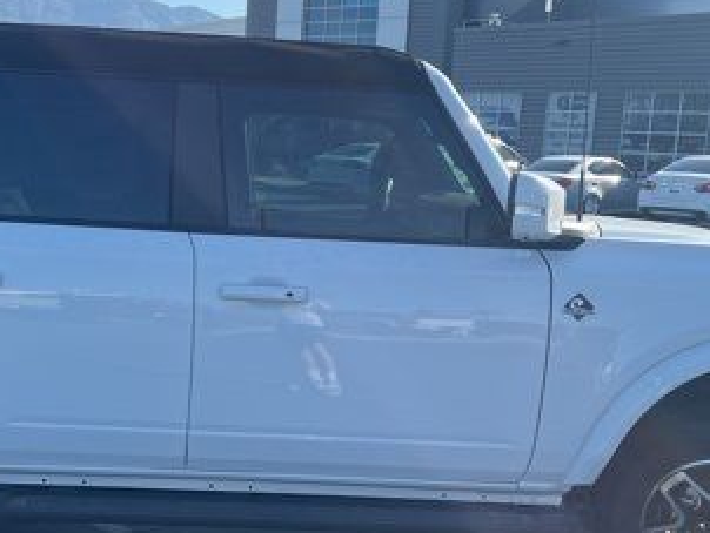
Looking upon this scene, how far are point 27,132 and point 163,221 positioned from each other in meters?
0.59

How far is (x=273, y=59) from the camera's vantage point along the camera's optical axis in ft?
13.8

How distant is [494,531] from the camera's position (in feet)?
13.4

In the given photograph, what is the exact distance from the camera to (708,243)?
4.41 metres

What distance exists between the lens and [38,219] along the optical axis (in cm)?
400

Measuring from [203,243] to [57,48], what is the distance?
0.88m

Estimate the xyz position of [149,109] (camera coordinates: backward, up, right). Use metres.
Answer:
(-4.12, 0.55, -0.73)

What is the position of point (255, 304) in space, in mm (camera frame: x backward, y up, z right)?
(-3956, -129, -342)

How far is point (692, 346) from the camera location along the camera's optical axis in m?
4.14

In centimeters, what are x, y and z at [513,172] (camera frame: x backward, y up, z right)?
(-419, 33, 56)

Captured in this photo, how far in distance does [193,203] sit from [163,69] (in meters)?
0.49

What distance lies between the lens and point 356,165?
4.14 metres

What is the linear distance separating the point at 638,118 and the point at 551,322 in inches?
1360

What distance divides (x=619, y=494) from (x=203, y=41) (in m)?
2.21

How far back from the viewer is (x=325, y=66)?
420 cm

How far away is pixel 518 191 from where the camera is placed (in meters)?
3.91

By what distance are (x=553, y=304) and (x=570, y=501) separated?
2.53 ft

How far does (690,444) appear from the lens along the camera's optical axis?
4.12 meters
